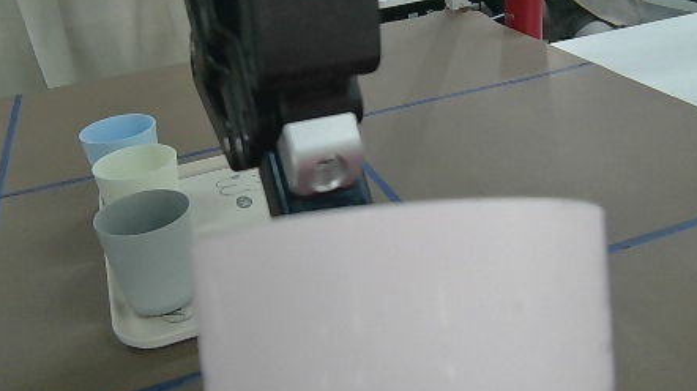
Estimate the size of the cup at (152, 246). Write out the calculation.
Real size: about 9.8 cm
Edge pixels: (134, 195), (175, 307)
Size in the image = sqrt((175 - 134)^2 + (307 - 195)^2) = 119 px
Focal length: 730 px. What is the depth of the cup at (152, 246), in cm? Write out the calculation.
Depth = focal length * real size / size in the image = 730 * 9.8 / 119 = 60.1 cm
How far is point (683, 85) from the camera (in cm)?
119.9
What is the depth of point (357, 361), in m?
0.117
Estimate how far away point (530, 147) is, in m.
0.812
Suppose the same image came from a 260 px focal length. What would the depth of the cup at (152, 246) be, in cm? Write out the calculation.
Depth = focal length * real size / size in the image = 260 * 9.8 / 119 = 21.4 cm
